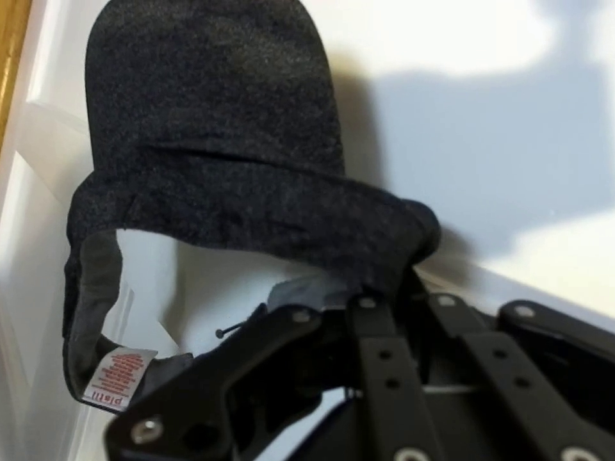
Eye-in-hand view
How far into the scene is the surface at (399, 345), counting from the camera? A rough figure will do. Looking through the camera, the surface at (399, 345) is about 10 centimetres away.
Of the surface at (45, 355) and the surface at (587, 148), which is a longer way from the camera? Comparing how far the surface at (45, 355) and the surface at (587, 148) are from the camera, the farther is the surface at (45, 355).
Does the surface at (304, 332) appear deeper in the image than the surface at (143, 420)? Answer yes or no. Yes
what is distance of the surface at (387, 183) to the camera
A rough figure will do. The camera is separated from the surface at (387, 183) by 23 centimetres.
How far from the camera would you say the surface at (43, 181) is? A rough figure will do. From the lens, the surface at (43, 181) is about 74 centimetres away.
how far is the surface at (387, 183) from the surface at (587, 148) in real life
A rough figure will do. Taking depth into account, the surface at (587, 148) and the surface at (387, 183) are 9 centimetres apart.
